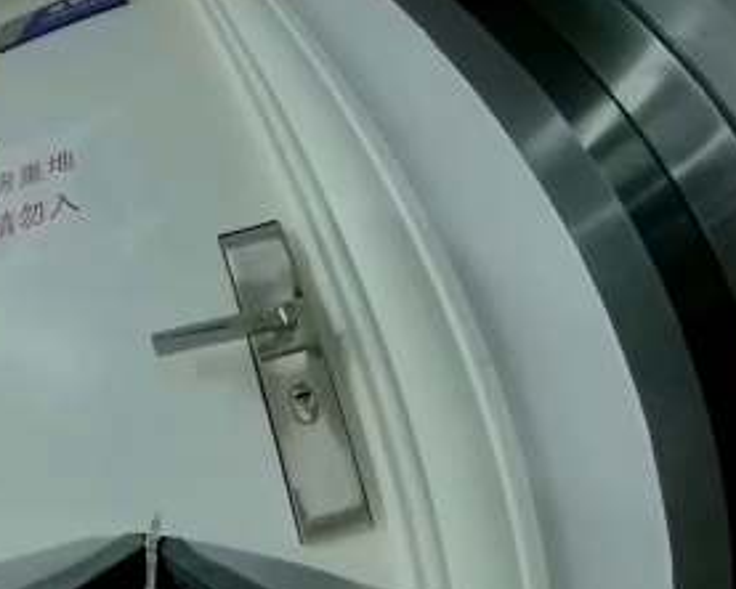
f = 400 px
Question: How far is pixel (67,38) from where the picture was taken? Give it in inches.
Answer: 21

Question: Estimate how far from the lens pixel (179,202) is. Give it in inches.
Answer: 17

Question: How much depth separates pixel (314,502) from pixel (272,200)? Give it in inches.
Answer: 5

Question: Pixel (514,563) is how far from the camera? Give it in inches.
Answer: 13

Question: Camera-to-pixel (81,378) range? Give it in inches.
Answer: 13

